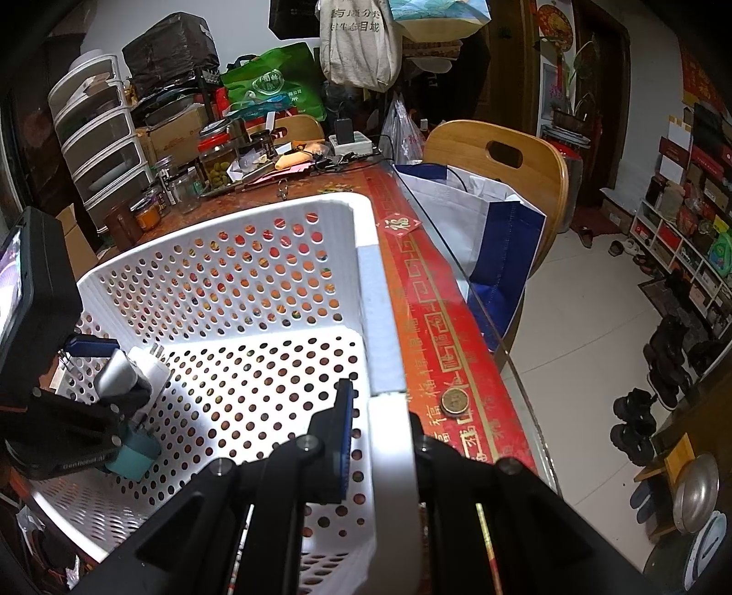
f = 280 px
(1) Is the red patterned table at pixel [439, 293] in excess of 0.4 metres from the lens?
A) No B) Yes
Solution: A
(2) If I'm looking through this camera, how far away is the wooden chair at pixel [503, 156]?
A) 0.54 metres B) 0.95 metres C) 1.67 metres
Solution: A
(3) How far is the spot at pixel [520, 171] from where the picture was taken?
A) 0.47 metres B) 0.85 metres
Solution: A
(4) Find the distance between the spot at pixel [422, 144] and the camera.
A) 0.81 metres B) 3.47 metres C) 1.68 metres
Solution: A
